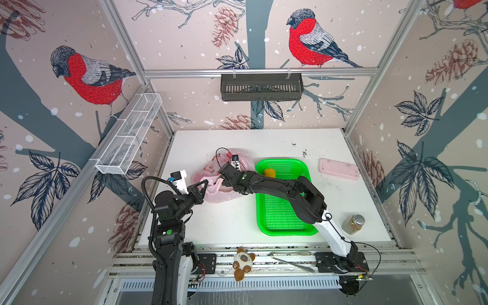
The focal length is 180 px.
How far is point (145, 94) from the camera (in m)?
0.935
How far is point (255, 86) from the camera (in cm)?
110.4
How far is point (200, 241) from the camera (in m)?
0.808
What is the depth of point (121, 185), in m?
0.818
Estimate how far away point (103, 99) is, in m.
0.738
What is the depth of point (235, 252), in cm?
76.8
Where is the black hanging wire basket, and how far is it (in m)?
(234, 87), 0.974 m
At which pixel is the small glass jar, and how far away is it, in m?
(355, 224), 0.753 m
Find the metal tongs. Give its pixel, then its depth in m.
(271, 254), 0.770 m
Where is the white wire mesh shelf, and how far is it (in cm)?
(117, 157), 71.8 cm
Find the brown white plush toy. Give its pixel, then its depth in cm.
(243, 261), 72.6 cm
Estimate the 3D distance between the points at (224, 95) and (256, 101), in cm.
27.0
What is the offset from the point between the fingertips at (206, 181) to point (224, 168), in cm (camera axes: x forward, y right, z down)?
-1.8, 7.7, -5.6
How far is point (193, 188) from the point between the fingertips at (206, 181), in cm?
10.2
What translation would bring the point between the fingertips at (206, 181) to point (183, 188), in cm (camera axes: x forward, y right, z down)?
-8.5, -6.4, 1.1
